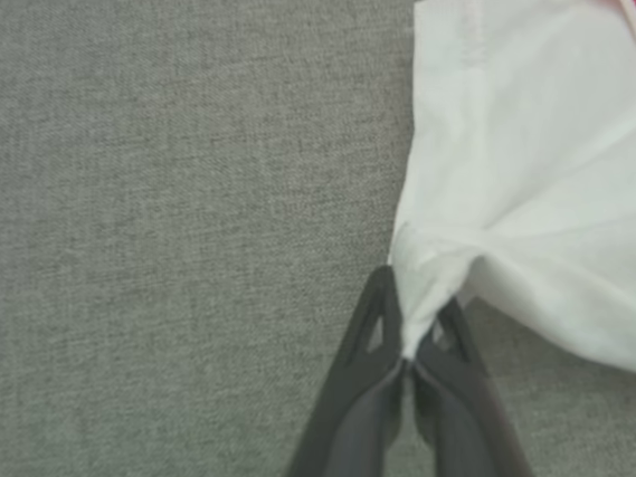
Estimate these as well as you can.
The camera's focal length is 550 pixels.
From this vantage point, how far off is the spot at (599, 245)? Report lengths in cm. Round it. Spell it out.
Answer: twelve centimetres
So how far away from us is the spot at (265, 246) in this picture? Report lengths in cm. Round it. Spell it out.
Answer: thirteen centimetres
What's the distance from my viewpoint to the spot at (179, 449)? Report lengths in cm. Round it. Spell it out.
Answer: twelve centimetres
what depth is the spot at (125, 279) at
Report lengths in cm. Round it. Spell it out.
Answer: thirteen centimetres
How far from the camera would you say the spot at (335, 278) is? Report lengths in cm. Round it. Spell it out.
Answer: thirteen centimetres
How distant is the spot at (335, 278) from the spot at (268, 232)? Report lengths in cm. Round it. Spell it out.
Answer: two centimetres
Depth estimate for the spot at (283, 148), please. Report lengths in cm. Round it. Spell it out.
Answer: fourteen centimetres
